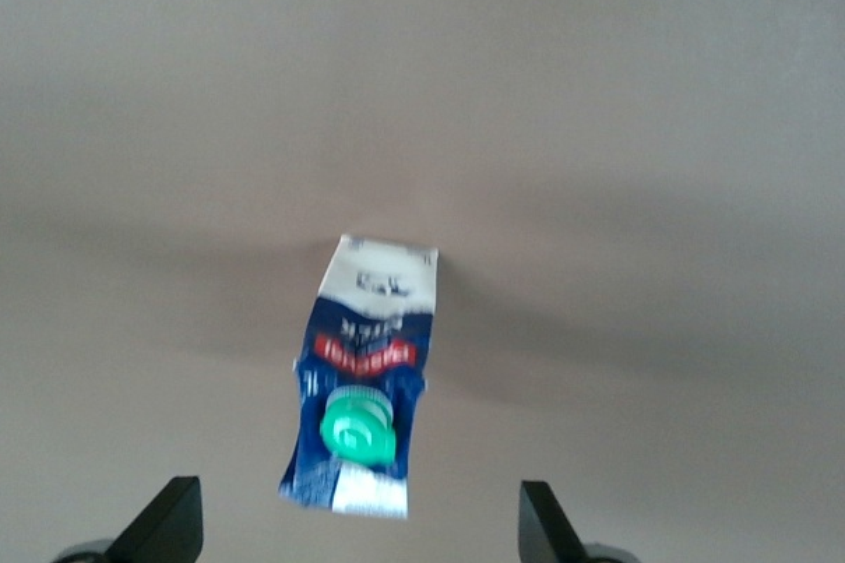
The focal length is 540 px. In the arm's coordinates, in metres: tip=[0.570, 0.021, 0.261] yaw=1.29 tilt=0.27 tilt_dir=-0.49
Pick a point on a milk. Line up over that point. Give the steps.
Milk: at (365, 377)
Where the gripper would land: (400, 261)
Error right in the image ≈ -0.010 m
Error up in the image ≈ -0.011 m
Image right, in the arm's axes = (cos(yaw), sin(yaw)) = (cos(1.29), sin(1.29)) = (0.277, 0.961)
Image up, in the arm's axes = (-sin(yaw), cos(yaw)) = (-0.961, 0.277)
Move = error right · image right + error up · image up = -0.010 · (0.277, 0.961) + (-0.011) · (-0.961, 0.277) = (0.008, -0.013) m
New position = tip + move = (0.570, 0.021) + (0.008, -0.013) = (0.578, 0.008) m
Distance to move = √(0.008² + (-0.013)²) = 0.015 m
Lined up already (within 0.02 m)? 0.015 < 0.02, so yes
